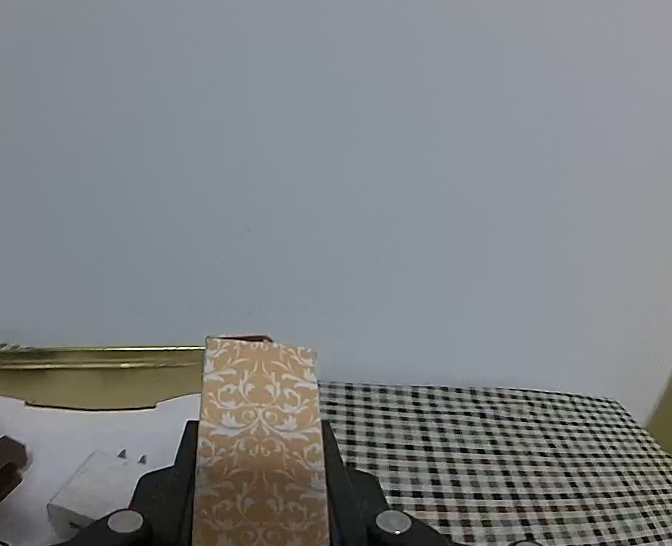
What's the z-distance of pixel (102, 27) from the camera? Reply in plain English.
I'd estimate 10.7 inches.
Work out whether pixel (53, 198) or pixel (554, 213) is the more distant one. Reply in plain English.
Pixel (554, 213), it's more distant.
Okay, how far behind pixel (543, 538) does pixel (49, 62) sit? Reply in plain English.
That's about 1.9 inches.
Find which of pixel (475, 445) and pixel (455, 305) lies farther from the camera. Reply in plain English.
Pixel (455, 305) is further away.
